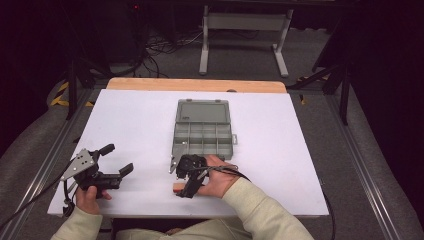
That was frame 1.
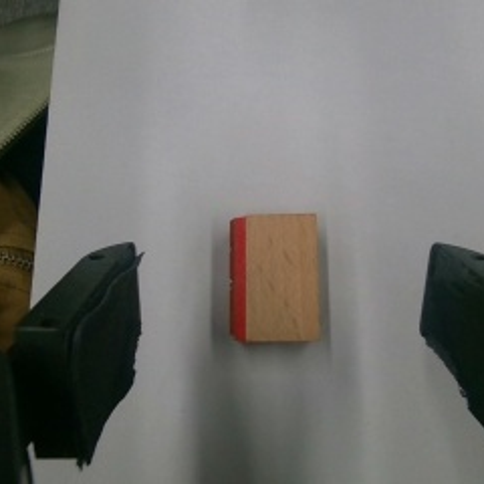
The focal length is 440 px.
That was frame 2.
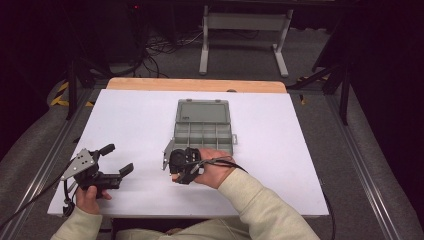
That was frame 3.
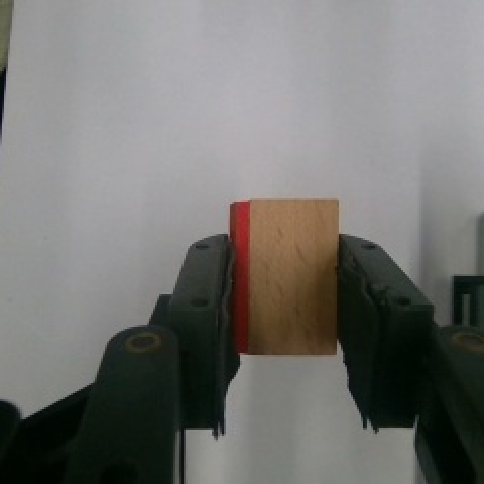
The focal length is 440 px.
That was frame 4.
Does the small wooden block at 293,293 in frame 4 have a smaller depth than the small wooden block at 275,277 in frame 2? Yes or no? Yes
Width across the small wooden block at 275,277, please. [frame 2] 25 millimeters
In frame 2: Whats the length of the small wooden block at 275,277 35 millimeters
